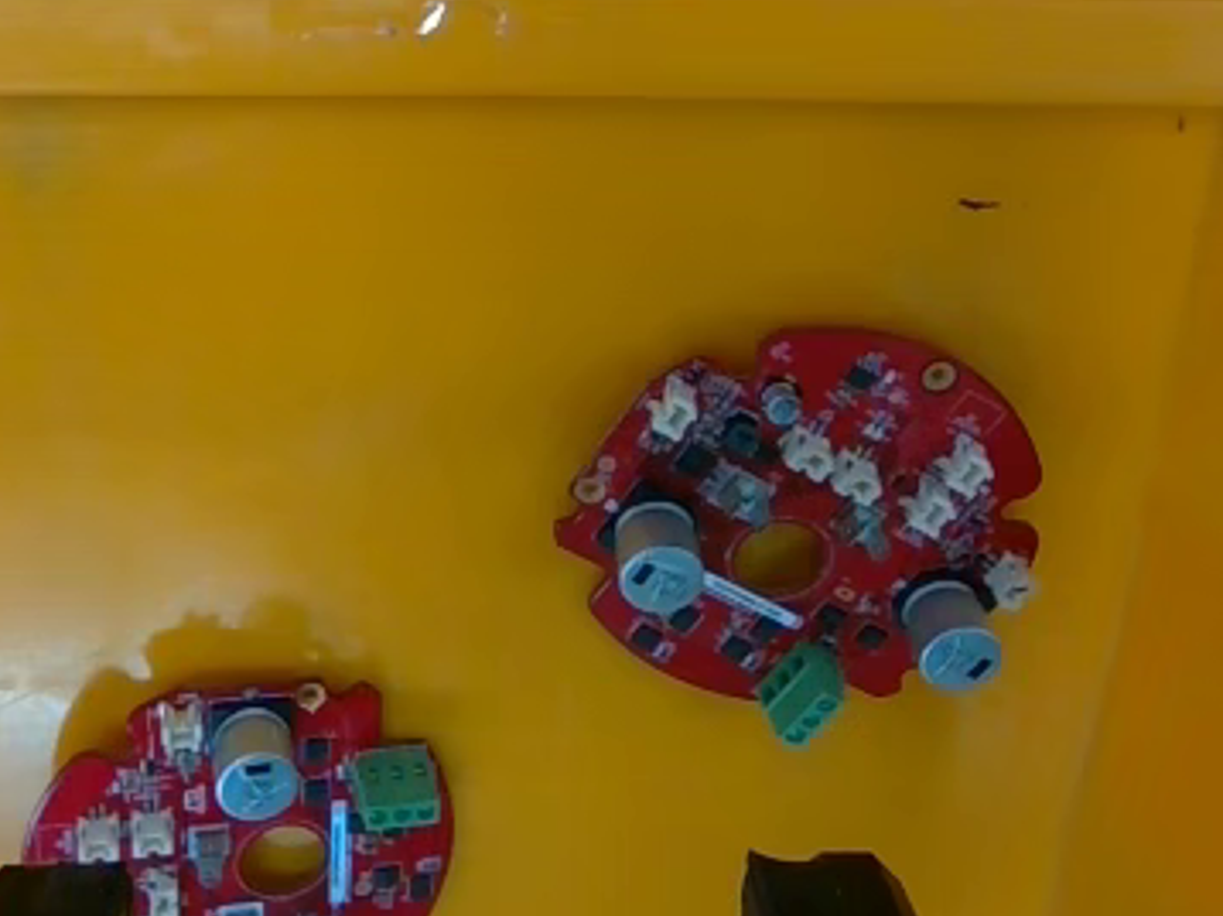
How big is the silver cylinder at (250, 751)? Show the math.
Actual size ≈ 2.1 cm
Edge pixels: (243, 710), (263, 818)
Apparent size = sqrt((263 - 243)^2 + (818 - 710)^2) = 110 px
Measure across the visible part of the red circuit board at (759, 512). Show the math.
Actual size ≈ 8.6 cm
Edge pixels: (568, 512), (1006, 512)
Apparent size = 1006 - 568 = 438 px
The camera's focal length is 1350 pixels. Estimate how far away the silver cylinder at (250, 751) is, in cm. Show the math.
Distance from the camera = focal length * actual size / apparent size = 1350 * 2.1 / 110 = 25.8 cm
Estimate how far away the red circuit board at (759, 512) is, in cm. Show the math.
Distance from the camera = focal length * actual size / apparent size = 1350 * 8.6 / 438 = 26.5 cm
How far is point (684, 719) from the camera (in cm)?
29.2
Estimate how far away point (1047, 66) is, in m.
0.181
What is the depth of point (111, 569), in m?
0.271
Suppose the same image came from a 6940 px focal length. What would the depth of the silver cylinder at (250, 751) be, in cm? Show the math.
Distance from the camera = focal length * actual size / apparent size = 6940 * 2.1 / 110 = 132.5 cm
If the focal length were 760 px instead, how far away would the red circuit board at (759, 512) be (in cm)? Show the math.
Distance from the camera = focal length * actual size / apparent size = 760 * 8.6 / 438 = 14.9 cm
